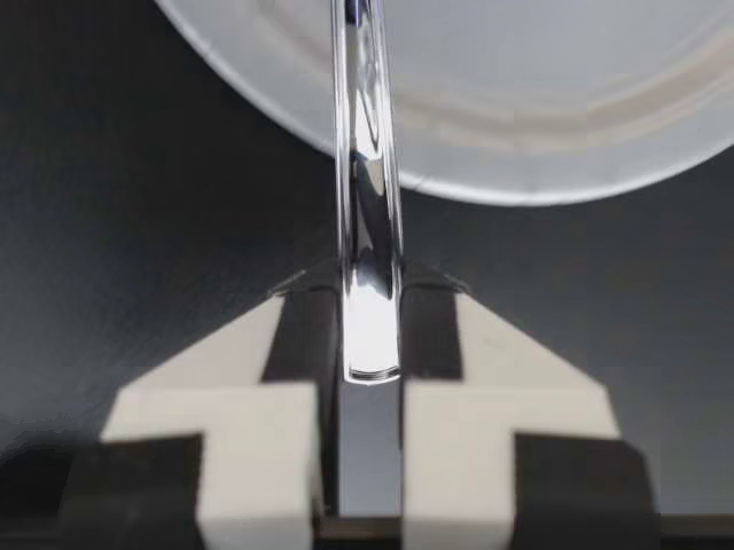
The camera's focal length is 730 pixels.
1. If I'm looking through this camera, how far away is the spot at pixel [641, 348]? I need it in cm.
About 23.3 centimetres
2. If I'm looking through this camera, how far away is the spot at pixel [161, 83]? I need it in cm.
About 19.5 centimetres
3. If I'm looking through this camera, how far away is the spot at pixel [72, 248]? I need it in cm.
About 19.6 centimetres
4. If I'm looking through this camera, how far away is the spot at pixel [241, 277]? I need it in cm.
About 20.5 centimetres
